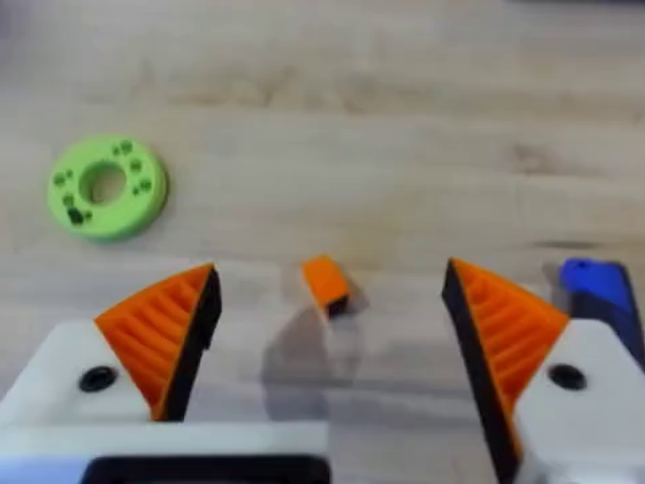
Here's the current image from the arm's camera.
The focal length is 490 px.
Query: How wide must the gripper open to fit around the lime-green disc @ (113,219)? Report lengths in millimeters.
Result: about 92 millimeters
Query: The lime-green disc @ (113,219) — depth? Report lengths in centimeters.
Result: about 37.8 centimeters
